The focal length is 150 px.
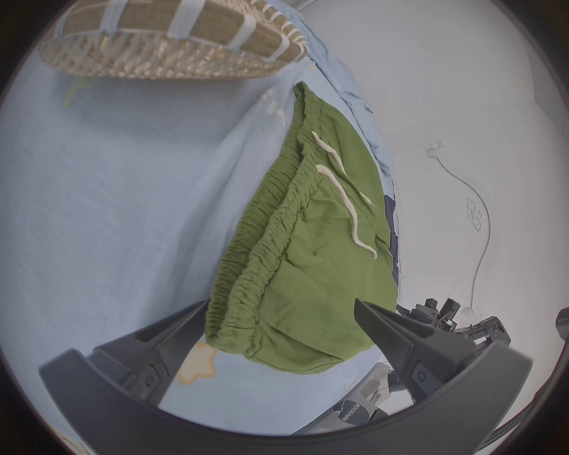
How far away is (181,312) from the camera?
0.212 feet

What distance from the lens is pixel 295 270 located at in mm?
118

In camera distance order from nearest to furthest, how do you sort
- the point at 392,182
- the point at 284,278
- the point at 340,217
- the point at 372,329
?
the point at 372,329 < the point at 284,278 < the point at 340,217 < the point at 392,182

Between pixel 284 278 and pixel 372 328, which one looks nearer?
pixel 372 328

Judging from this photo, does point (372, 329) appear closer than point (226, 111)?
Yes

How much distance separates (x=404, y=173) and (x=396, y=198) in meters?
0.252

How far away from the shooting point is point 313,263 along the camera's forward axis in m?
0.133

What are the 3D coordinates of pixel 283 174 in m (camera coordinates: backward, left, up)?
(-0.136, 0.001, 0.049)

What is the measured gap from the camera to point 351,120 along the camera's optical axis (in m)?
0.478

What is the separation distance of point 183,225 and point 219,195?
33 mm

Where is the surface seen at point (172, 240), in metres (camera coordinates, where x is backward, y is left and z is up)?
(-0.076, 0.063, -0.007)

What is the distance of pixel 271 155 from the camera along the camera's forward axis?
0.142 meters

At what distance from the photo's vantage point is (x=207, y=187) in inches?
3.74

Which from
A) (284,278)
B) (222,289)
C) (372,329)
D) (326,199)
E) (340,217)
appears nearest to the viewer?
(372,329)

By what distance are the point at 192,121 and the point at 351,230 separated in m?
0.220

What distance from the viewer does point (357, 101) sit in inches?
19.83

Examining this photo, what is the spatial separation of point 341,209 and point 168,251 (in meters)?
0.166

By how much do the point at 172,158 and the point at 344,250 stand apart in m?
0.209

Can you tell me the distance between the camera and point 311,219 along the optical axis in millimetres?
147

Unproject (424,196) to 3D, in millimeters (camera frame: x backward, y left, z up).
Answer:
(-848, -1003, 227)

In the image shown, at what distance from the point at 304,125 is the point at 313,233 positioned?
0.429 feet

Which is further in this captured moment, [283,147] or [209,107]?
[283,147]

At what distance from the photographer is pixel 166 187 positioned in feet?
0.251
